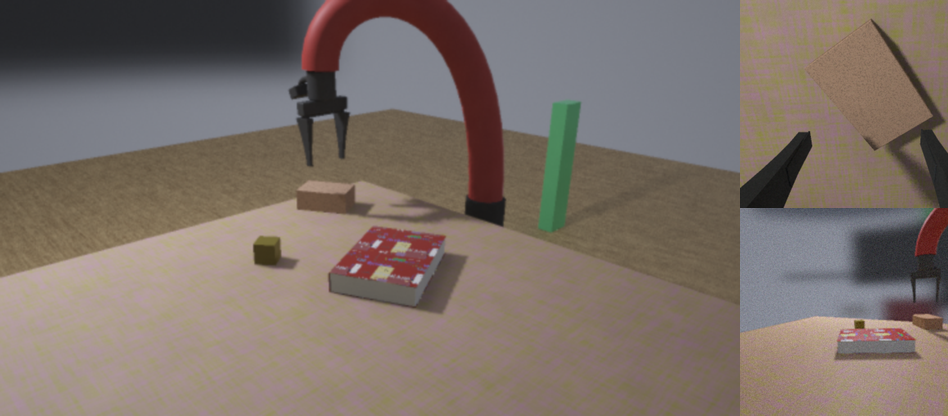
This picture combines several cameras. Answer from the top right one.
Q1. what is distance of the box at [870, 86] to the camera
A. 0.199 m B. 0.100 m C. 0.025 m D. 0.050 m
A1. A.

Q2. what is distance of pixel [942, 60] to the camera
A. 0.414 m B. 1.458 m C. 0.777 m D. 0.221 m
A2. D.

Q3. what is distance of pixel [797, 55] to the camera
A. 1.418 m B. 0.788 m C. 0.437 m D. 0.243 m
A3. D.

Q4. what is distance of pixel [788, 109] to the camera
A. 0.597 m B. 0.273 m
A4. B.

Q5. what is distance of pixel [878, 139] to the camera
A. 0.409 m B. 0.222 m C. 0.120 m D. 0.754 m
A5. B.

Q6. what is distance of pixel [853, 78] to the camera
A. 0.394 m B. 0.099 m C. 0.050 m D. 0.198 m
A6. D.

